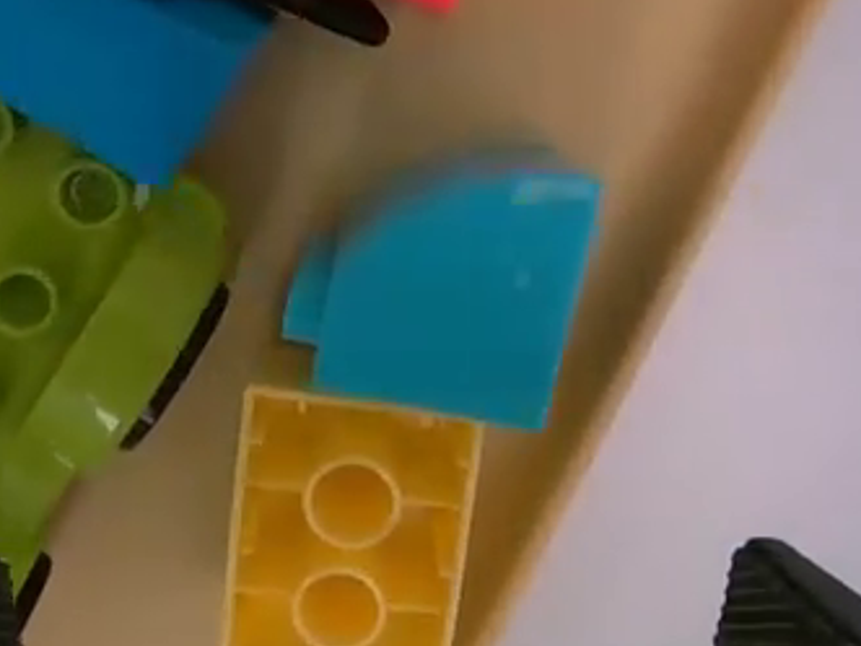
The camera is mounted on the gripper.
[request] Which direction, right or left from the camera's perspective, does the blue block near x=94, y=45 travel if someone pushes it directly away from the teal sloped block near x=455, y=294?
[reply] left
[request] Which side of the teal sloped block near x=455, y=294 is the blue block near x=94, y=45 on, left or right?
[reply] left
